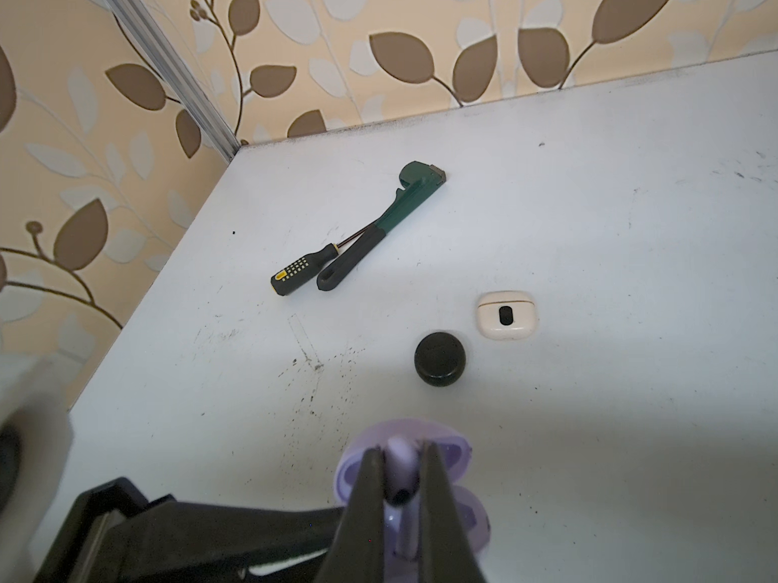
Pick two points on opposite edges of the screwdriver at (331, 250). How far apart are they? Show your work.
Real size ≈ 14.7 cm
Opposite edges: (274, 289), (370, 225)
Apparent size = √((370 - 274)² + (289 - 225)²) = 115 px
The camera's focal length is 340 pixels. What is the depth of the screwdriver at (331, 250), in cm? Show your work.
Distance = focal length · real size / apparent size = 340 · 14.7 / 115 = 43.5 cm
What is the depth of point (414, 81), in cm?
59.1
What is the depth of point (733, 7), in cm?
44.2
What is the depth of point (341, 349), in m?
0.37
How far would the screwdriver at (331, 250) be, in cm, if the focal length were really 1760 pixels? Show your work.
Distance = focal length · real size / apparent size = 1760 · 14.7 / 115 = 225.0 cm
